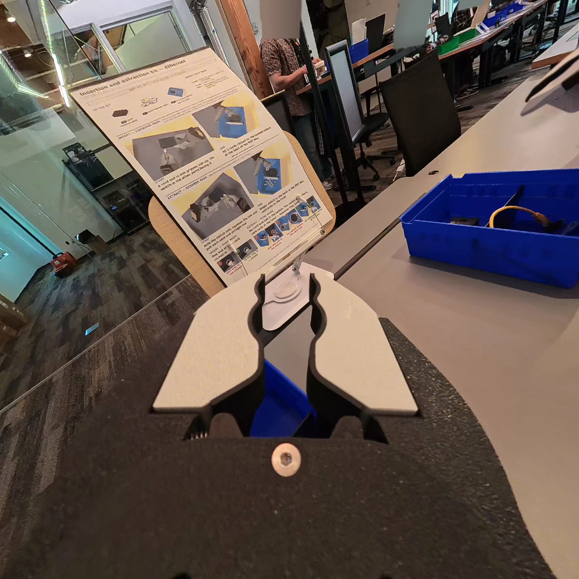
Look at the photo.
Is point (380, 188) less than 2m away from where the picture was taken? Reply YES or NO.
NO
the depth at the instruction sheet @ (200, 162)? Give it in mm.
approximately 435mm
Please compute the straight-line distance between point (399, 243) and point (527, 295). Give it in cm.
approximately 28.1cm
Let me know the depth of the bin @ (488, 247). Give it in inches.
approximately 16.7in
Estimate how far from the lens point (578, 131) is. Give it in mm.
approximately 761mm
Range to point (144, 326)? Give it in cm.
approximately 229.4cm
